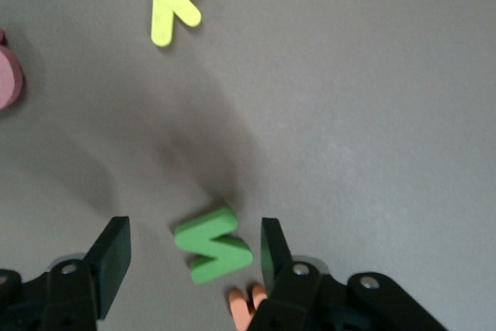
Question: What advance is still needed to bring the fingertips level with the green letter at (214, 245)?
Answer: Approximately 0.007 metres

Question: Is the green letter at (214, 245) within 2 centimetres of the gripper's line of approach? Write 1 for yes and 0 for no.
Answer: 1

